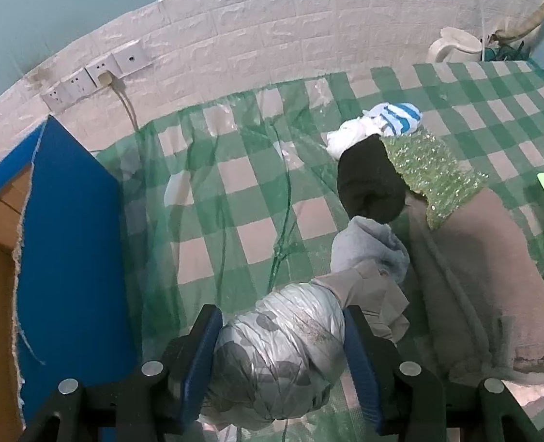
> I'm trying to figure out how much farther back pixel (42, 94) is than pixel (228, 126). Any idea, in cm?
29.5 cm
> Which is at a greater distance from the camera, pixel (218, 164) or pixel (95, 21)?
pixel (95, 21)
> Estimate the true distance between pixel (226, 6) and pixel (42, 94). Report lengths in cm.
54.3 cm
